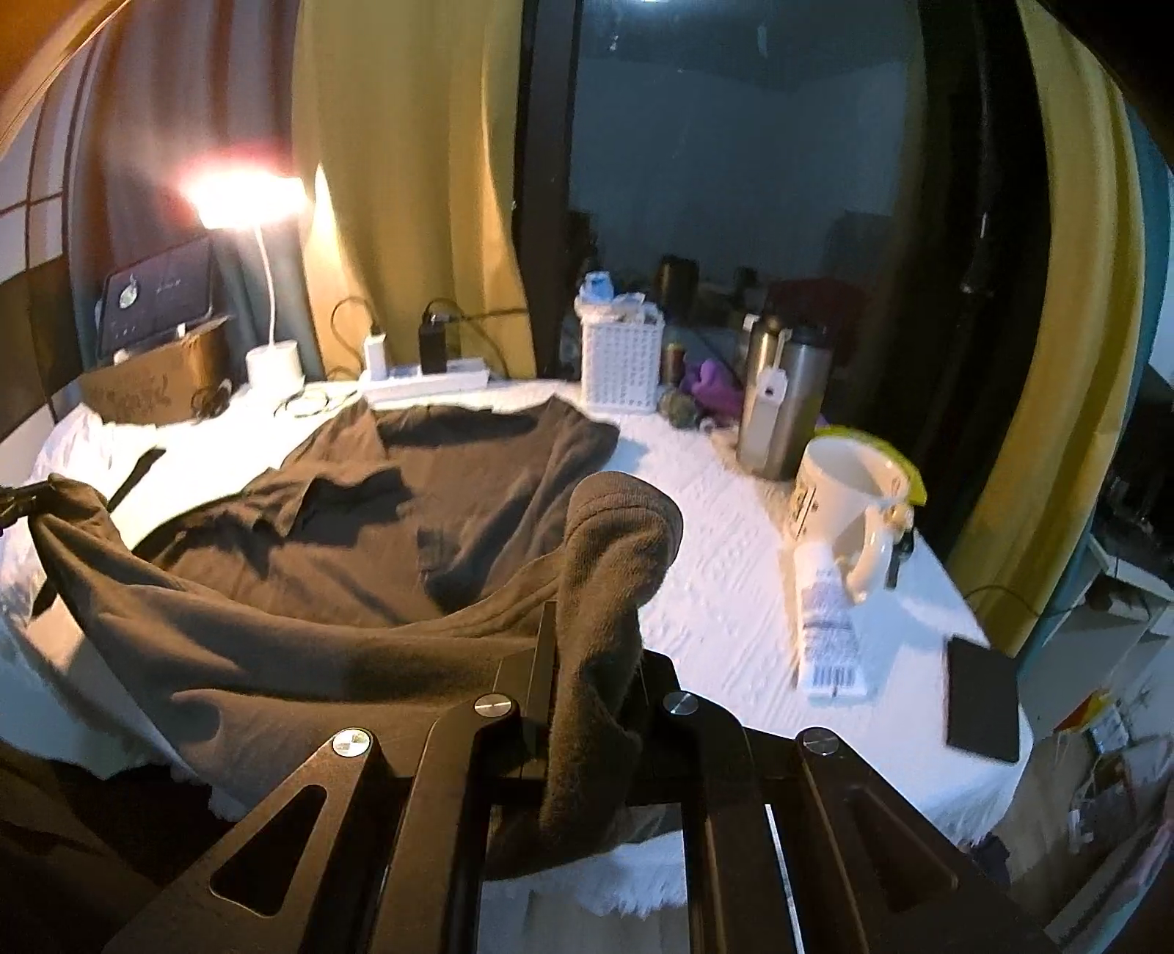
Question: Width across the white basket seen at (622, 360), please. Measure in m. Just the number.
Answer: 0.095

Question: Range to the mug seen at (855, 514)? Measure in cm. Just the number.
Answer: 29.7

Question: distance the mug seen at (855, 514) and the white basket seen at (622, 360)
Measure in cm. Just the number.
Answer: 33.7

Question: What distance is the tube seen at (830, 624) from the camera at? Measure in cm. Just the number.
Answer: 26.4

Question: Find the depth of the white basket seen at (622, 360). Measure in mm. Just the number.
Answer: 532

